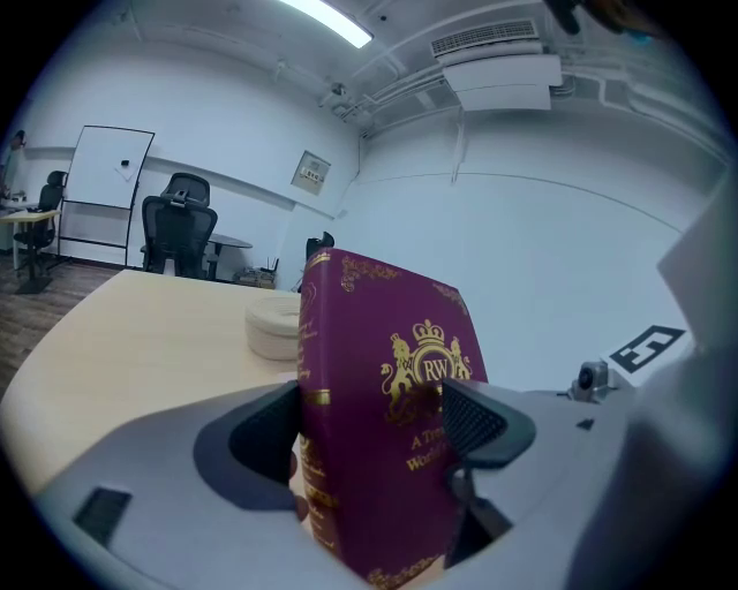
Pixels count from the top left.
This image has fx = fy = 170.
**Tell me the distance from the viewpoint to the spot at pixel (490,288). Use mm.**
Its depth is about 1133 millimetres.

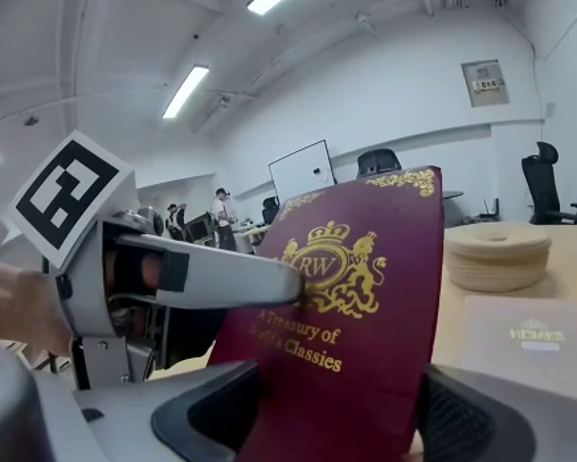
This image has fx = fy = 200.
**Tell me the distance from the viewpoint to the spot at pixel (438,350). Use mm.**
Its depth is about 170 millimetres.

